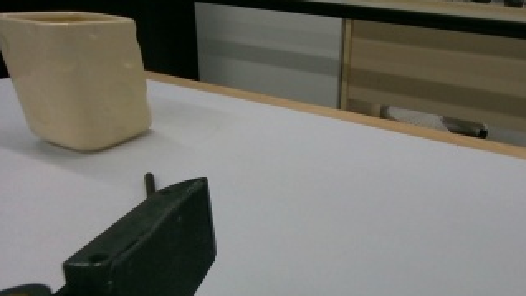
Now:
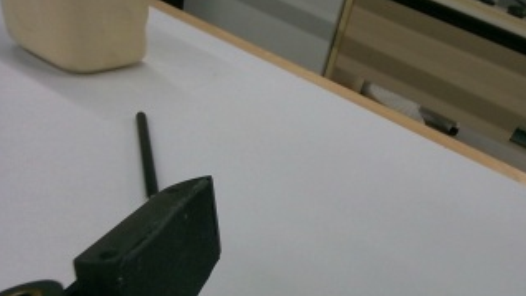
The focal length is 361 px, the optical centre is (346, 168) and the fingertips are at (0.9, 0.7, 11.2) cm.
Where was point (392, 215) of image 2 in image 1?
[408, 222]
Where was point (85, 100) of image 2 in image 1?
[99, 173]
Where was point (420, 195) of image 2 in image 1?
[437, 197]
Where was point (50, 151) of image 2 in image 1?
[67, 223]
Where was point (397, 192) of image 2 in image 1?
[411, 198]
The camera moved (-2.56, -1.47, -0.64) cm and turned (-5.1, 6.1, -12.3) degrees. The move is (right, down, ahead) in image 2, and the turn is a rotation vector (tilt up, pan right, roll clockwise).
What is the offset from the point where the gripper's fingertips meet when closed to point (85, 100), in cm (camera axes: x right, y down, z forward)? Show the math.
Same point in image 1: (99, 173)
Lens distortion: small
Corrected for the turn = (99, 173) rotated by (5.1, -6.1, 12.3) degrees = (44, 78)
Parallax in x = 44 - 85 = -41 px
Pixels from centre = 44 - 346 = -302 px
Depth = (focal length * move right - pixels from centre * move ahead) / parallax = (361 * (-2.56) - (-302) * (-0.64)) / (-41) = (-924.16 - 193.28) / (-41) = -1117.44 / (-41) = 27.3 cm
Right of the camera ~ -20.0 cm
Down from the camera ~ -5.2 cm
From the fingertips = (right, down, depth) - fingertips = (-20.0, -5.2, 27.3) - (0.9, 0.7, 11.2) = (-20.9, -5.9, 16.1) cm
If I closed now, would that point be between the fingertips? no
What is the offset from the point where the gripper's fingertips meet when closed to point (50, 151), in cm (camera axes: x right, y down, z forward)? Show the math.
Same point in image 1: (67, 223)
Lens distortion: small
Corrected for the turn = (67, 223) rotated by (5.1, -6.1, 12.3) degrees = (-2, 124)
Parallax in x = -2 - 50 = -52 px
Pixels from centre = -2 - 346 = -348 px
Depth = (focal length * move right - pixels from centre * move ahead) / parallax = (361 * (-2.56) - (-348) * (-0.64)) / (-52) = (-924.16 - 222.72) / (-52) = -1146.88 / (-52) = 22.1 cm
Right of the camera ~ -18.4 cm
Down from the camera ~ -1.1 cm
From the fingertips = (right, down, depth) - fingertips = (-18.4, -1.1, 22.1) - (0.9, 0.7, 11.2) = (-19.3, -1.8, 10.9) cm
If I closed now, would that point be between the fingertips? no
